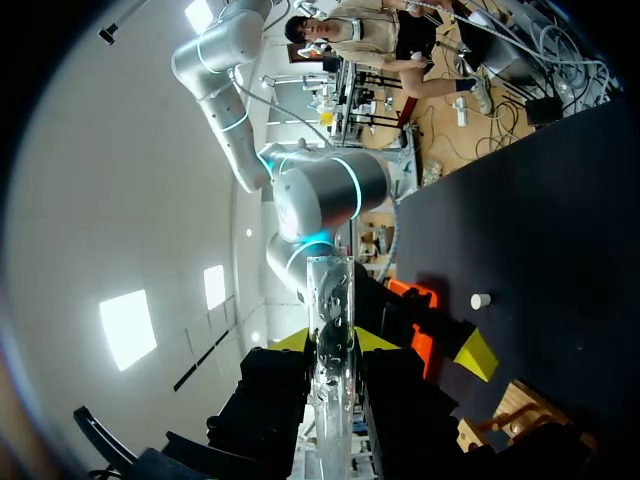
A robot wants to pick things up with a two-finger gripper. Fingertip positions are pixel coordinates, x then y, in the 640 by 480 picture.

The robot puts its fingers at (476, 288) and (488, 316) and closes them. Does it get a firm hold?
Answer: Yes

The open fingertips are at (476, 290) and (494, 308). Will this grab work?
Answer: Yes

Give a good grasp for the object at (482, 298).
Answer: [[483, 286], [485, 314]]

